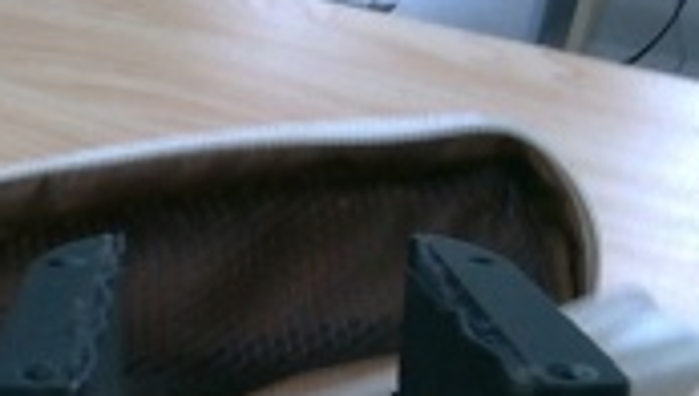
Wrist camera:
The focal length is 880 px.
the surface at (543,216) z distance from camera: 23.5cm
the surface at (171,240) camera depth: 20.5cm
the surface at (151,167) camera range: 19.1cm
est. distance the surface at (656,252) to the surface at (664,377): 17.9cm
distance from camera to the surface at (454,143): 21.4cm
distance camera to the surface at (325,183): 21.7cm
